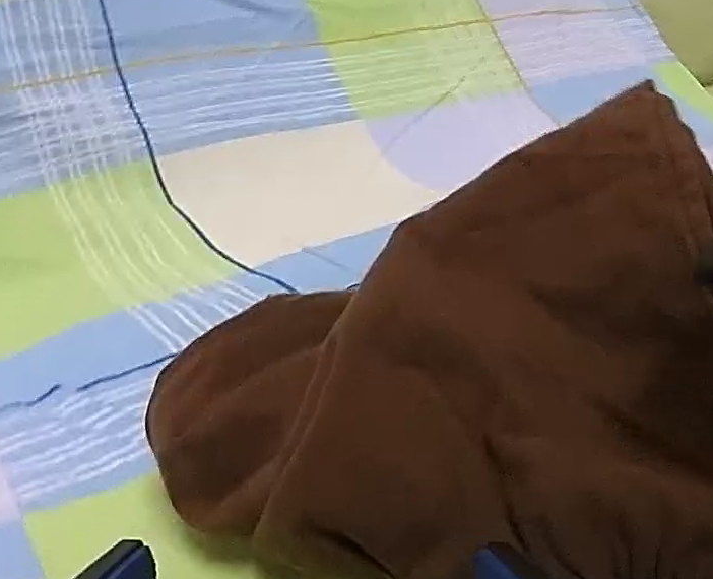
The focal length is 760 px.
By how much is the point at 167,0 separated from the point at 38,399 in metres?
0.349

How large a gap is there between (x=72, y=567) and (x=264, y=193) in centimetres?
34.1

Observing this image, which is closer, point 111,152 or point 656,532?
point 656,532

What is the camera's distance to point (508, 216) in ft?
0.732

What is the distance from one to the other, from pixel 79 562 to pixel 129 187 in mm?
321

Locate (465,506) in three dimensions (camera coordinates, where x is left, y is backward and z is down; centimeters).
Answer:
(-2.9, -19.1, 5.6)

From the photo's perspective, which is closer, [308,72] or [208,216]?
[208,216]

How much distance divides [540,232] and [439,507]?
0.281 feet

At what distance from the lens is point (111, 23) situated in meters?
0.516

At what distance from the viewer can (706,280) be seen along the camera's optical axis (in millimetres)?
197

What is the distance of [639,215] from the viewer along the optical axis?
0.691 ft

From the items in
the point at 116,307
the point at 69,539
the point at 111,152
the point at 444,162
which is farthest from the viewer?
the point at 444,162

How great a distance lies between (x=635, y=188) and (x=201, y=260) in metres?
0.318

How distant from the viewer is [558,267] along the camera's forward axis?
0.215 metres

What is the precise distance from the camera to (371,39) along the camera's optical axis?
2.082 ft

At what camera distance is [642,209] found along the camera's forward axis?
211 mm

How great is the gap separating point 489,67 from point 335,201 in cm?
24.1

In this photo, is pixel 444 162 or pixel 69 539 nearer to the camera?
pixel 69 539

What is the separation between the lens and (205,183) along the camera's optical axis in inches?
20.94

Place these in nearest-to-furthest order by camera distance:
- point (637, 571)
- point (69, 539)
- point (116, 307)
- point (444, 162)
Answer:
point (637, 571), point (69, 539), point (116, 307), point (444, 162)

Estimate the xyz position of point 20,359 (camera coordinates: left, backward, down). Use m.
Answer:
(0.175, -0.367, 0.033)

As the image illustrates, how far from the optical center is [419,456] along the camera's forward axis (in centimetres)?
19.5

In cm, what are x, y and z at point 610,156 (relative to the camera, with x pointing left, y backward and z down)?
(-7.7, -21.9, -4.2)
